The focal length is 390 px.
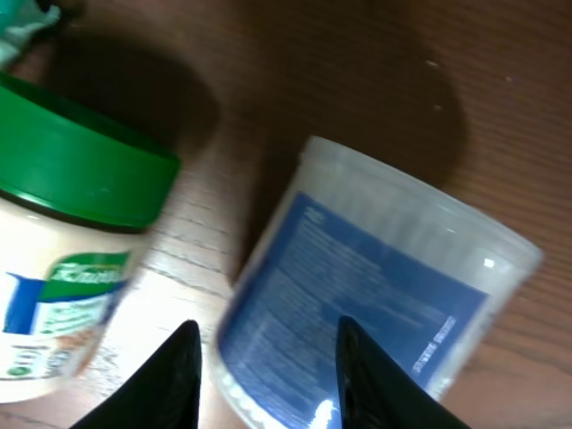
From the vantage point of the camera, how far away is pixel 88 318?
0.366 ft

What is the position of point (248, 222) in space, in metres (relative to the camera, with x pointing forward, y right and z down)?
(0.167, -0.016, 0.003)

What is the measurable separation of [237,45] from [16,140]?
9.4cm

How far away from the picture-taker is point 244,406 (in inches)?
4.33

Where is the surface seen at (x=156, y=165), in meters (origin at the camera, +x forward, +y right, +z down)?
(0.106, -0.036, -0.014)

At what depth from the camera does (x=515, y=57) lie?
173 mm

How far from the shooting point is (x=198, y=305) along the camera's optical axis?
0.557 ft

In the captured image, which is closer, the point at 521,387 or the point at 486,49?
the point at 486,49

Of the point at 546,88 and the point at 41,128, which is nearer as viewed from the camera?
the point at 41,128

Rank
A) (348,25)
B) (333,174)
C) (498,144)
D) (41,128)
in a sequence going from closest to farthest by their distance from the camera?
(41,128) → (333,174) → (348,25) → (498,144)

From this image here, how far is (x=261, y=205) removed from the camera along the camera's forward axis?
6.54 inches

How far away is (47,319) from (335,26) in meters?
0.147

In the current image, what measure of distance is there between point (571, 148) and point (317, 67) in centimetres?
12.5

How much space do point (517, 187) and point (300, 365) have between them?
0.141 metres

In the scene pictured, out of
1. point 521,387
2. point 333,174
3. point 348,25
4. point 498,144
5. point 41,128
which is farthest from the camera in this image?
point 521,387

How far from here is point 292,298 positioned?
0.108 m

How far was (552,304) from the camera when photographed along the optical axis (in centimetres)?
20.0

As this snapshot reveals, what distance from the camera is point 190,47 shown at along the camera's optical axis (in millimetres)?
150

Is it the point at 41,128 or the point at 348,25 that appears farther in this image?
the point at 348,25

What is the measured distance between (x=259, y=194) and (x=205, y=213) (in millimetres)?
24

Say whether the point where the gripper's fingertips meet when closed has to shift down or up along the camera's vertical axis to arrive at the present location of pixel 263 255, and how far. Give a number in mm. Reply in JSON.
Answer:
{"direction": "up", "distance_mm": 22}

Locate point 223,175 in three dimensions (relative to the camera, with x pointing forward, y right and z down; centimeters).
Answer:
(16.1, -2.6, -1.6)

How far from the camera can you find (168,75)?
151 millimetres

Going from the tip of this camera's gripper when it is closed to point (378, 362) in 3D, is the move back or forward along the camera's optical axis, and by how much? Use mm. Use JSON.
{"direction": "back", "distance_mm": 21}

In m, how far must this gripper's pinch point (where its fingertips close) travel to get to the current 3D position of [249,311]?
0.024

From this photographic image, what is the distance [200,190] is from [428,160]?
0.330 ft

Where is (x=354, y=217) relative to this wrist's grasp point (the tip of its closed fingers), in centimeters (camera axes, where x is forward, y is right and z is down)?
(0.8, 2.4, -3.4)
